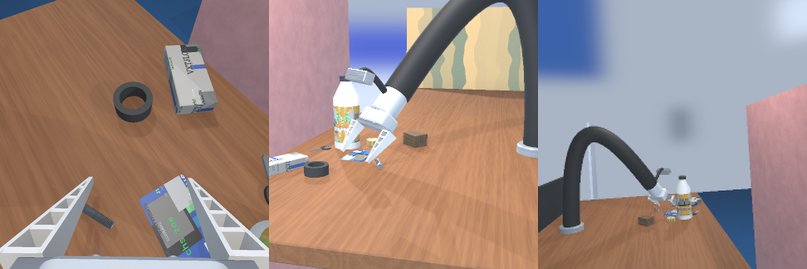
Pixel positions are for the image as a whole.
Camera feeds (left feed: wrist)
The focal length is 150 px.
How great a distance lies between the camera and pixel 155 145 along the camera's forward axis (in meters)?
0.17

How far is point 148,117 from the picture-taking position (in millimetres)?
187

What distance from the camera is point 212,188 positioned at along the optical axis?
0.505ft

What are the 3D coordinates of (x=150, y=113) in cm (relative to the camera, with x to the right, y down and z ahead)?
(2.1, -2.8, 19.0)

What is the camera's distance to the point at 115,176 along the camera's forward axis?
0.532ft

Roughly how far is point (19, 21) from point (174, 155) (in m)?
0.33

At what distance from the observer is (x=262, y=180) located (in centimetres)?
15.4

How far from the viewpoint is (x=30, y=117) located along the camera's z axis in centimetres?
19.2

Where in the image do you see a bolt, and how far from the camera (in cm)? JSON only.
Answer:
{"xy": [98, 217], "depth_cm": 14.0}

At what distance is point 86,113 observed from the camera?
0.19 metres

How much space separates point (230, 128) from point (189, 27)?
1.83m

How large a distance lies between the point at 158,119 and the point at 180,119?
0.091 feet

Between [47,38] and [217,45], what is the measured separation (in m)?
0.55

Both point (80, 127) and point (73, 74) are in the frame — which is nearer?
point (80, 127)

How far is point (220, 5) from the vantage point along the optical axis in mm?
453

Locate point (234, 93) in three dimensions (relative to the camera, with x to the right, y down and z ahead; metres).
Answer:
(0.138, -0.056, 0.197)

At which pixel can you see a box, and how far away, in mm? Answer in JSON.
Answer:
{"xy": [188, 79], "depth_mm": 181}

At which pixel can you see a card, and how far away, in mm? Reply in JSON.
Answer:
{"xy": [175, 220], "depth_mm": 144}

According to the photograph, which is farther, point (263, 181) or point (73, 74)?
point (73, 74)
